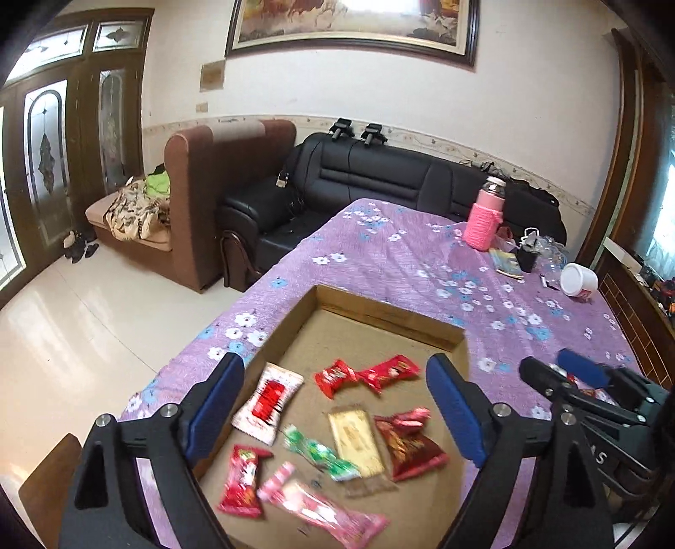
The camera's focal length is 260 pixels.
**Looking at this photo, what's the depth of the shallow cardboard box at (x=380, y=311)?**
Approx. 0.318 m.

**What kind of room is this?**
A living room.

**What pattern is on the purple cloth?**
It has a pattern of white and blue flowers.

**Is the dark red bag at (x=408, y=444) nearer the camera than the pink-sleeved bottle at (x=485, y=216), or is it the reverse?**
The dark red bag.

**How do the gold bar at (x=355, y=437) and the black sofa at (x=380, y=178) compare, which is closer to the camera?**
The gold bar.

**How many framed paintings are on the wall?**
There is one framed painting on the wall.

